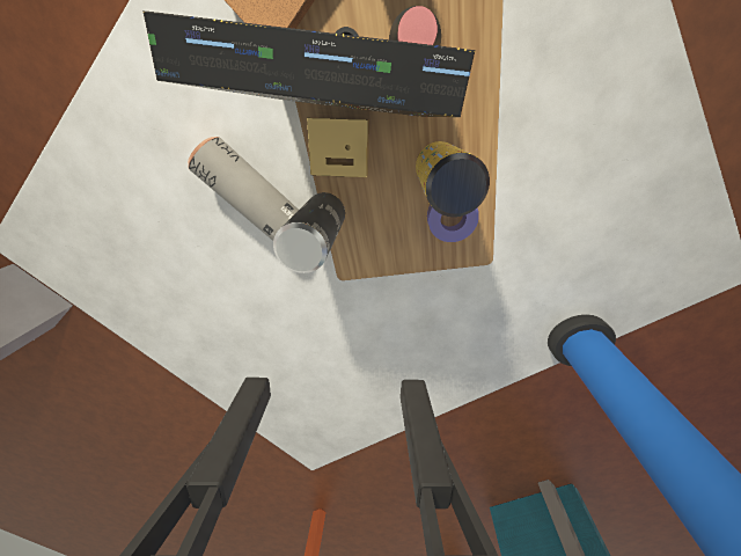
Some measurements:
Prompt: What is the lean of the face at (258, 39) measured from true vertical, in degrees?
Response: approximately 90 degrees

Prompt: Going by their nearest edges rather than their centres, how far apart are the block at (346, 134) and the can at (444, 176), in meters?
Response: approximately 0.06 metres

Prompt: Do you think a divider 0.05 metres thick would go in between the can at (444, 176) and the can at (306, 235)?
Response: yes

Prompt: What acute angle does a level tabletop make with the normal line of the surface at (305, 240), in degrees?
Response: approximately 90 degrees

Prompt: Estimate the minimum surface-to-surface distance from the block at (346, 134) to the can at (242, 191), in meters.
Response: approximately 0.05 metres

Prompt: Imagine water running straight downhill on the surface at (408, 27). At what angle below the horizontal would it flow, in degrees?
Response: approximately 0 degrees

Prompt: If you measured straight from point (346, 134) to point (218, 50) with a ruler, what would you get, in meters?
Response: approximately 0.19 metres

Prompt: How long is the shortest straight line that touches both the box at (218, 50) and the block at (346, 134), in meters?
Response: approximately 0.01 metres

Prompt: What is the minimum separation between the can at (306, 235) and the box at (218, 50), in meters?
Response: approximately 0.10 metres

